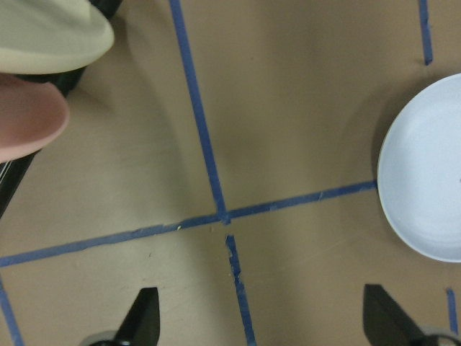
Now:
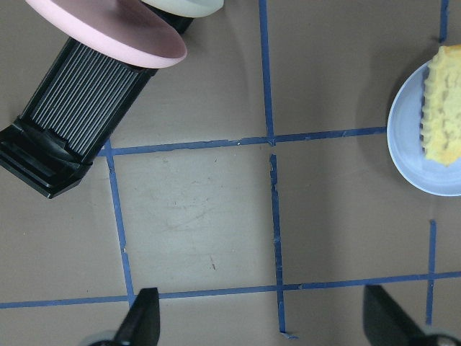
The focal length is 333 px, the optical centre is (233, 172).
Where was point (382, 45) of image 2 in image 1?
[354, 76]
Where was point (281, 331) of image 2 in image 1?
out of view
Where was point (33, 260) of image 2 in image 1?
out of view
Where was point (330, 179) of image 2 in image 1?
[313, 256]
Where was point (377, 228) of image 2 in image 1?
hidden
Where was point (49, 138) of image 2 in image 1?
out of view
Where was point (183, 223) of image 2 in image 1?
hidden
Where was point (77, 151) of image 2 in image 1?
out of view
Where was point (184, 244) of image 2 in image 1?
hidden
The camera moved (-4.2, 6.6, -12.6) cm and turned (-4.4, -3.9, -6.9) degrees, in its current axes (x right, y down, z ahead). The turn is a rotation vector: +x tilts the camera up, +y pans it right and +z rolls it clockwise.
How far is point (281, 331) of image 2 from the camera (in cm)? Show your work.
Same point in image 1: out of view, so can't triangulate
Depth ≈ 55.2 cm
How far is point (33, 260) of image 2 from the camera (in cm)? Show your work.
Same point in image 1: out of view, so can't triangulate
Depth ≈ 52.9 cm
